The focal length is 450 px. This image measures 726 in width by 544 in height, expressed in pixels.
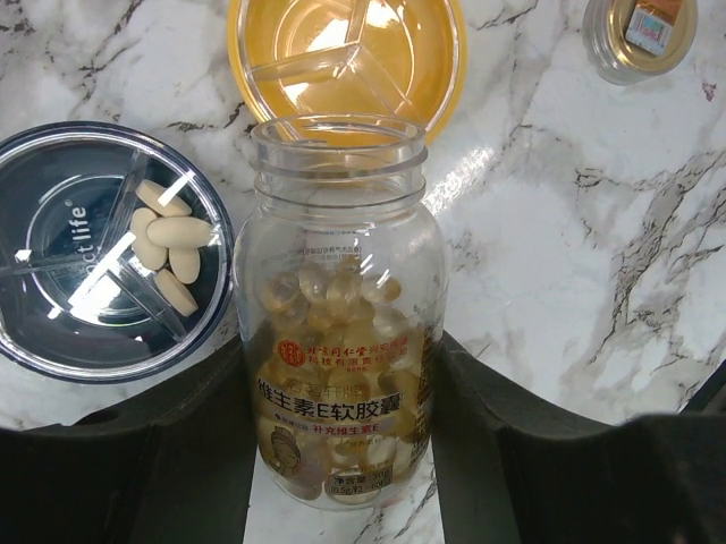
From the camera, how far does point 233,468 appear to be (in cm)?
10.5

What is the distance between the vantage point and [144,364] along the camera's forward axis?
13.2 centimetres

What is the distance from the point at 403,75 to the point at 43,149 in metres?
0.108

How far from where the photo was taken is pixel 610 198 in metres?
0.185

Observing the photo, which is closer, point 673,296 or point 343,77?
point 343,77

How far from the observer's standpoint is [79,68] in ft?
0.432

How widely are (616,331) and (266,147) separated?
7.04 inches

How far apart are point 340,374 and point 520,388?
0.122 feet

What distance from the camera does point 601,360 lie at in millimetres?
197

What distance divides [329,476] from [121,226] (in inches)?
3.63

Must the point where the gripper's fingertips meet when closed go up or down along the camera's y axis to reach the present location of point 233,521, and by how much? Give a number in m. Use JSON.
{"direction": "down", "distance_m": 0.040}

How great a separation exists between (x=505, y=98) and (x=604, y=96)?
0.044 meters

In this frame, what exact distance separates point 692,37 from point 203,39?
17.7cm

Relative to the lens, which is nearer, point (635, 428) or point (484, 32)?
point (635, 428)

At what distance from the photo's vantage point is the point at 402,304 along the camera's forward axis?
3.64 inches

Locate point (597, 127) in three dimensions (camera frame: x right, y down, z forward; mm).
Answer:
(93, -60, 178)

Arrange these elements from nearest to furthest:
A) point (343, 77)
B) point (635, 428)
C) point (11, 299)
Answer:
point (635, 428), point (11, 299), point (343, 77)

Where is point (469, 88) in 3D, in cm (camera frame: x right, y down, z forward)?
(3.8, -6.9, 16.2)

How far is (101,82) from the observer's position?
134mm

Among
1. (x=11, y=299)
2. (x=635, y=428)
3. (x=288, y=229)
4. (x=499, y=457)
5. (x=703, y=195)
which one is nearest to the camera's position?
(x=635, y=428)

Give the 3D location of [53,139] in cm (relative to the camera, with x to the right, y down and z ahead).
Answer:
(-8.3, -3.7, 11.7)

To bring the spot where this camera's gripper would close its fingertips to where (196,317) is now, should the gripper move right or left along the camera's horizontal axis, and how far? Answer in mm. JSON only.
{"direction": "left", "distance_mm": 46}

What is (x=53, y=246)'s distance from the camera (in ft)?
0.408

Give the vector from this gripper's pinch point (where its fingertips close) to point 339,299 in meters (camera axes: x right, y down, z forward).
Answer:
(0.001, -0.014, -0.060)

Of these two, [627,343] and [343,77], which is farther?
[627,343]

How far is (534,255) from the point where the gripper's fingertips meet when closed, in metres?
0.086

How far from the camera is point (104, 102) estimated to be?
13.5 centimetres
